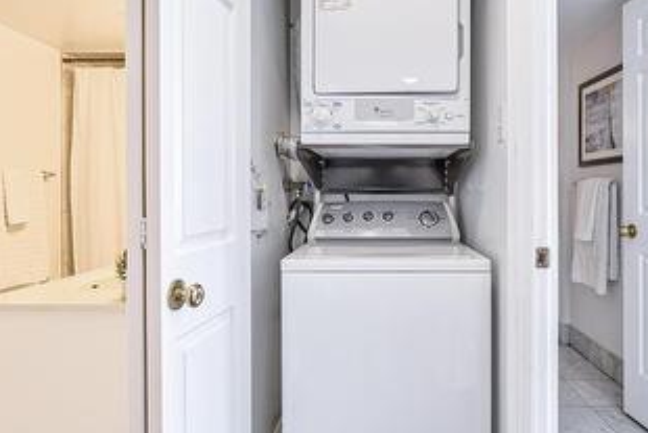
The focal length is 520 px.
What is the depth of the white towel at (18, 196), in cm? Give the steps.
Opposite edges: (14, 170), (17, 230)
Actual span ~ 37.0 cm
Apparent span = sqrt((17 - 14)**2 + (230 - 170)**2) = 60 px
Depth = focal length * actual span / apparent span = 520 * 37.0 / 60 = 320.7 cm
